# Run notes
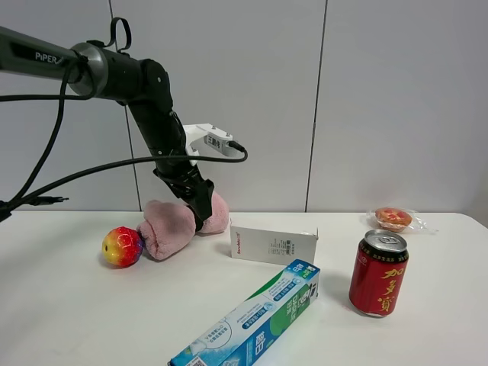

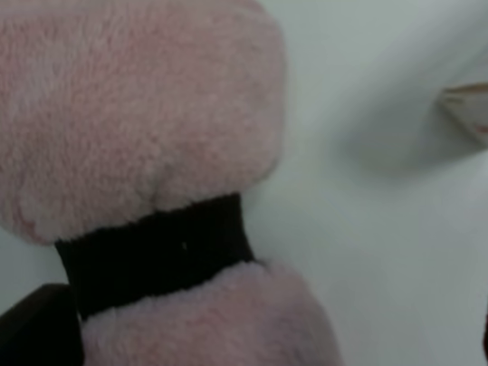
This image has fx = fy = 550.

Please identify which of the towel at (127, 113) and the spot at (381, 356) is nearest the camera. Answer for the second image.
The towel at (127, 113) is the nearer one.
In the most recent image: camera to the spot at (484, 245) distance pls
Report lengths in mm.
Close to 183 millimetres.
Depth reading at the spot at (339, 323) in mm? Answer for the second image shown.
That's 190 millimetres.
